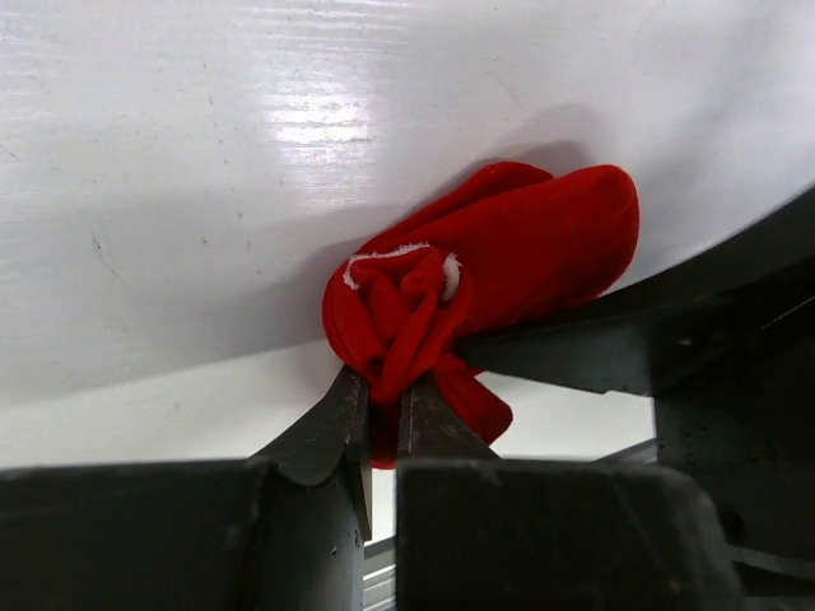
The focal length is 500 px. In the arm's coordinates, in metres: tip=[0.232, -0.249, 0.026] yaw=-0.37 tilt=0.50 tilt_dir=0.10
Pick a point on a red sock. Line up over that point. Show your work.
Red sock: at (522, 248)
Where the gripper would land: (368, 331)
Offset right in the picture: about 0.045 m
Offset up in the picture: about 0.027 m
Picture right, in the arm's axes = (cos(yaw), sin(yaw)) = (cos(-0.37), sin(-0.37)) = (0.932, -0.362)
Picture up, in the arm's axes = (-sin(yaw), cos(yaw)) = (0.362, 0.932)
Move = offset right * picture right + offset up * picture up = 0.045 * (0.932, -0.362) + 0.027 * (0.362, 0.932) = (0.052, 0.009) m
New position = tip + move = (0.232, -0.249) + (0.052, 0.009) = (0.284, -0.240) m
Length of the move = sqrt(0.052^2 + 0.009^2) = 0.053 m
Lined up already (within 0.02 m)? 0.053 >= 0.02, so no
